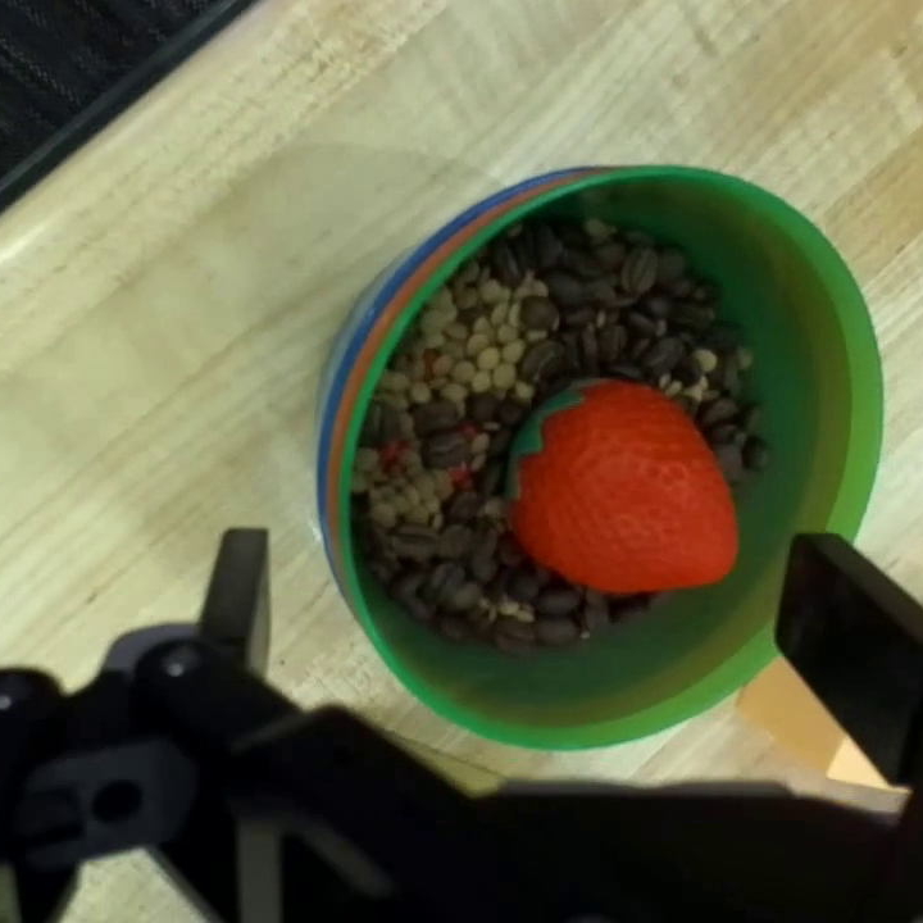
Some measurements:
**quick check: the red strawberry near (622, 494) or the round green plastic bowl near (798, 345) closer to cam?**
the red strawberry

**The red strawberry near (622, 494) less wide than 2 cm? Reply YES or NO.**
NO

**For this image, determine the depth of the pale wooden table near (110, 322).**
about 20.9 cm

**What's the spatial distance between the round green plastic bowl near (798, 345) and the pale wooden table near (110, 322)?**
about 15.6 cm

